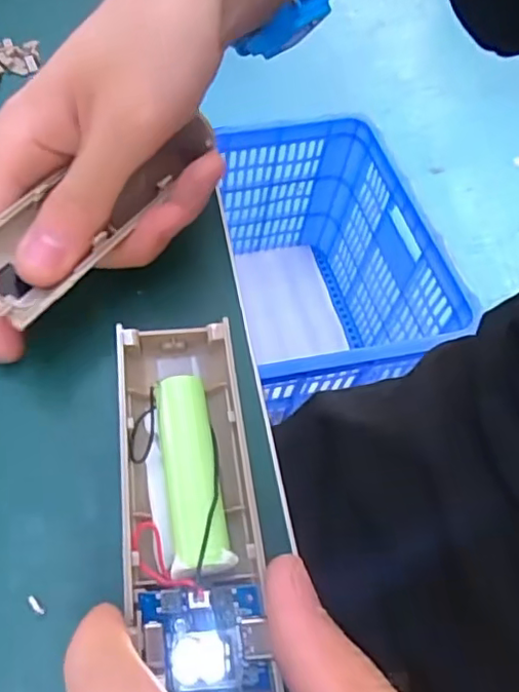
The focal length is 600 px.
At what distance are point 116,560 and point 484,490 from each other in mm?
232

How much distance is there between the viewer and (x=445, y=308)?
2.643 ft

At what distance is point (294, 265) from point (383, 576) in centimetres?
82.6

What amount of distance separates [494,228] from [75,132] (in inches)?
46.18

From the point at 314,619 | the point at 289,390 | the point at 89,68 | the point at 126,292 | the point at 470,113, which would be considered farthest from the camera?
the point at 470,113

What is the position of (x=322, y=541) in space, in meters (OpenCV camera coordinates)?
(0.032, 0.106, 0.353)

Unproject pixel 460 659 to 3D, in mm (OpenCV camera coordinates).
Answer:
(91, 147, 319)

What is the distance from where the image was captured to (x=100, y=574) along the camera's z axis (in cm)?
17.6

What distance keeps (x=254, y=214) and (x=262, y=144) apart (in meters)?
0.149

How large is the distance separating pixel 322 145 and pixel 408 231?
200mm

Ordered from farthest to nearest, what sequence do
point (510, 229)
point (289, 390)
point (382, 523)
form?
point (510, 229) → point (289, 390) → point (382, 523)

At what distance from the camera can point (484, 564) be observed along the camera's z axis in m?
0.337

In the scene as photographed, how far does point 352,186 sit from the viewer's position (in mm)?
982

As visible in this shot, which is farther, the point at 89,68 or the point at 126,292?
the point at 126,292

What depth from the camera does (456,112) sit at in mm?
1369

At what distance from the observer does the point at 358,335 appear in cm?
106.4

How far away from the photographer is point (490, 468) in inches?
13.84

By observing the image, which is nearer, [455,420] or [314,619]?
[314,619]

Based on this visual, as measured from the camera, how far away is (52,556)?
17.5cm

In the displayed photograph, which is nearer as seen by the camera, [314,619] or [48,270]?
[314,619]

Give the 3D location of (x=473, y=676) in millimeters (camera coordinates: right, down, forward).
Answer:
(95, 151, 314)

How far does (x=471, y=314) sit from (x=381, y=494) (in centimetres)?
45.7

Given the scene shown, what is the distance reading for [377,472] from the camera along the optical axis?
0.362m
